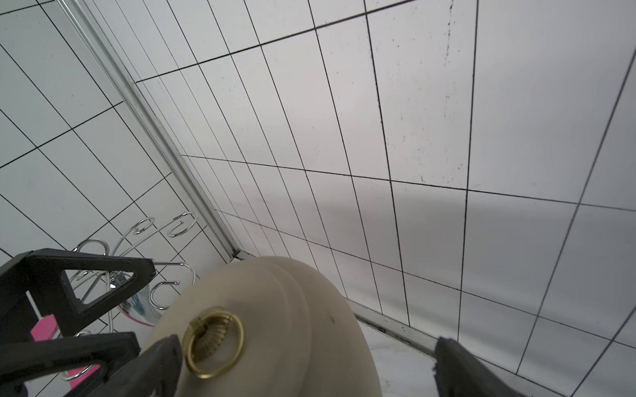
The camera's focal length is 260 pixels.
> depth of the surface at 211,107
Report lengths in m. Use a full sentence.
The surface at 211,107 appears at a camera distance of 0.423 m.
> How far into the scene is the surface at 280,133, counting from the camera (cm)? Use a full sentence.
From where the picture was taken, the surface at 280,133 is about 36.9 cm away.
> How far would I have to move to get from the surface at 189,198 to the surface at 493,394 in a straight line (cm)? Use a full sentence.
The vector from the surface at 189,198 to the surface at 493,394 has a length of 71.3 cm.
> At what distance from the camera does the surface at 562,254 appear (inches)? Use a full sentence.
From the viewpoint of this photo, the surface at 562,254 is 9.9 in away.
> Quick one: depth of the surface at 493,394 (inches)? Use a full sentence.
Relative to the camera, the surface at 493,394 sits at a depth of 2.8 in.
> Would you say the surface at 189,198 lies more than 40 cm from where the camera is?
Yes.
